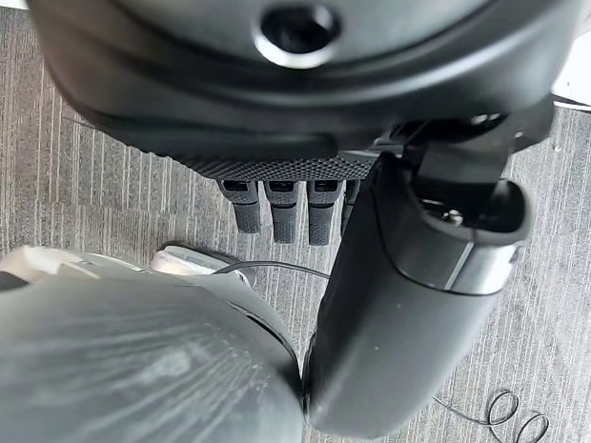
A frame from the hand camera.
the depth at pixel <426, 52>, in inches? 1.6 inches
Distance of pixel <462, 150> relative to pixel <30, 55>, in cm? 84.8 centimeters
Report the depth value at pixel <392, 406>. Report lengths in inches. 2.9 inches
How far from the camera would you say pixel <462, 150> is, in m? 0.052 meters
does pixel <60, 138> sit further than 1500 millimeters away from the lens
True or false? false
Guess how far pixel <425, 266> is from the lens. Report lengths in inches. 2.1 inches
